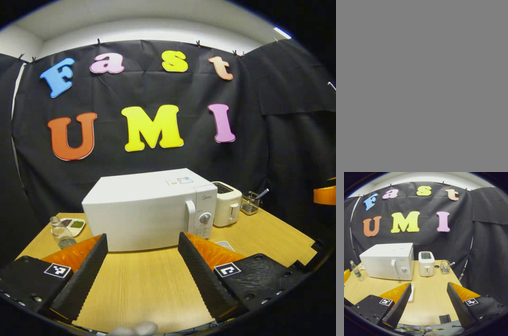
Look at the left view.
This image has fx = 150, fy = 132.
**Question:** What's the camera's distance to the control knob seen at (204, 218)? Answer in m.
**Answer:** Depth: 0.428m.

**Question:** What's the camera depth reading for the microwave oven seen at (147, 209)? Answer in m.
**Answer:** It's about 0.383m away.

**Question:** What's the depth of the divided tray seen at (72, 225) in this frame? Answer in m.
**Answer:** Looks like 0.535m.

